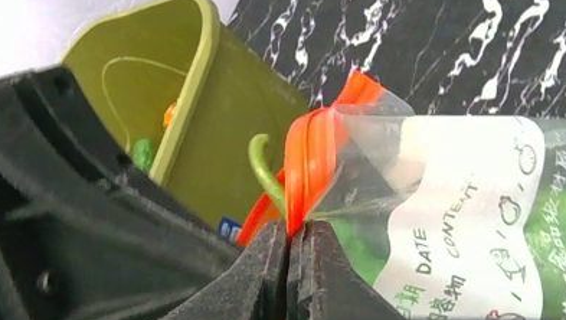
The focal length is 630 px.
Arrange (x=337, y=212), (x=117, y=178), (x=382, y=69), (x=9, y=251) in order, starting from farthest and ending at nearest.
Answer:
(x=382, y=69), (x=117, y=178), (x=9, y=251), (x=337, y=212)

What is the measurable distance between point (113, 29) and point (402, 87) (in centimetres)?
29.6

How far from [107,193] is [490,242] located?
0.115 m

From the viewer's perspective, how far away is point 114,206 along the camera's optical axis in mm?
194

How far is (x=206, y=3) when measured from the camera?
0.495 metres

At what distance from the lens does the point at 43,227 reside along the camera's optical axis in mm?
192

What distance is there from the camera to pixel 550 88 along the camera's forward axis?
0.444 metres

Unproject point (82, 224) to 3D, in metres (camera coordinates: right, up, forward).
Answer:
(-0.058, -0.019, 0.185)

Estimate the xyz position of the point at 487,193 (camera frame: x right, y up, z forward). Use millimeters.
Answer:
(57, -9, 172)

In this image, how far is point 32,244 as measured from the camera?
0.629 ft

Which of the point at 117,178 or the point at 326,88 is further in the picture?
the point at 326,88

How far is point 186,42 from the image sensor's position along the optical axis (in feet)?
2.024

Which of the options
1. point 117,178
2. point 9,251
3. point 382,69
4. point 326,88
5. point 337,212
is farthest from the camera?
point 326,88

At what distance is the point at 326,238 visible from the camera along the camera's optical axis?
0.129 meters

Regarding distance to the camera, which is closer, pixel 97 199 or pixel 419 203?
pixel 419 203

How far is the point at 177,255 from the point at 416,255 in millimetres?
73

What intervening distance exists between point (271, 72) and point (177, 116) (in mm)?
120

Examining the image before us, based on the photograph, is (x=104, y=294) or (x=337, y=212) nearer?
(x=337, y=212)

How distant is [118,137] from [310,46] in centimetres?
23.7

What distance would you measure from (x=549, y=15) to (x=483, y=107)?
8.8cm

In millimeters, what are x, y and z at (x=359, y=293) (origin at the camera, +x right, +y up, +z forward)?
(12, -21, 97)

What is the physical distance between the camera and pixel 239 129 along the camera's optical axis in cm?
50.5

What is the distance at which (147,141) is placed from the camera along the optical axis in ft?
2.349
